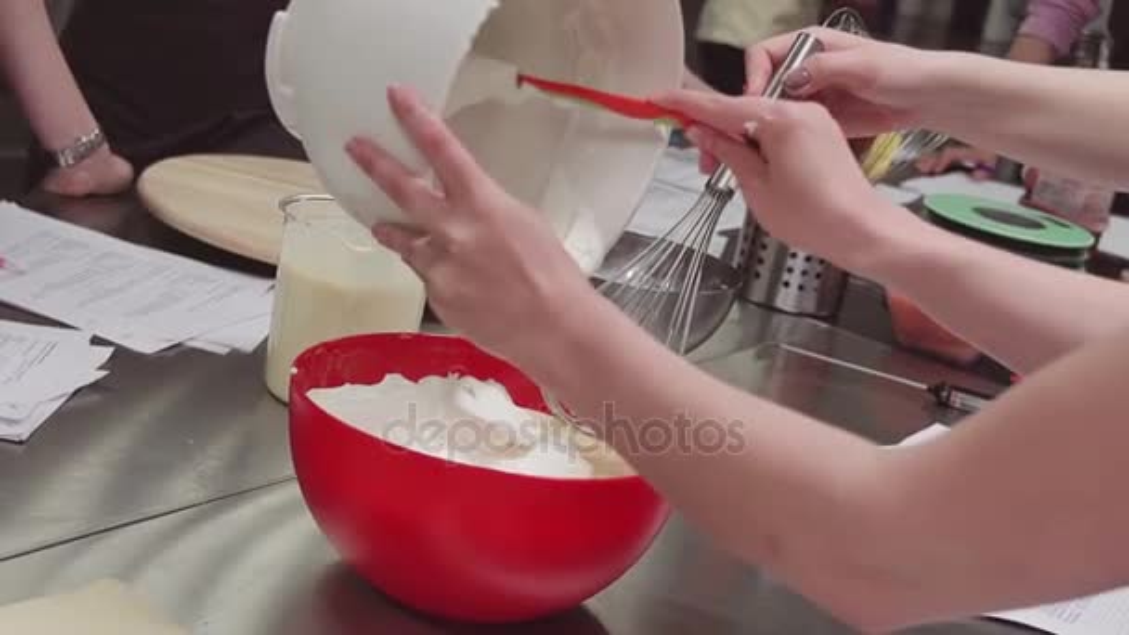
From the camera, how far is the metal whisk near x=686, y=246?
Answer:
147.2 centimetres
